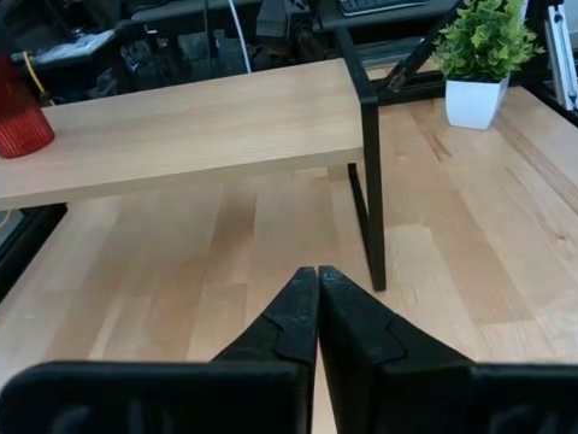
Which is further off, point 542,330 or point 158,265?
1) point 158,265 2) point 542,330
1
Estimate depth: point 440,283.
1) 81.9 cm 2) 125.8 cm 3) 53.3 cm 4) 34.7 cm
4
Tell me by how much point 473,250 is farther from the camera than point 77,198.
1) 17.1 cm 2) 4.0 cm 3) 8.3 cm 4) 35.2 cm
3
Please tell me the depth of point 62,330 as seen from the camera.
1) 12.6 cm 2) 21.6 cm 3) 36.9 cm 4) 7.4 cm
3
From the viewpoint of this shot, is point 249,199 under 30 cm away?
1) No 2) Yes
1
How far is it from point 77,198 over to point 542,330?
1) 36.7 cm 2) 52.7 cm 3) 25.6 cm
1
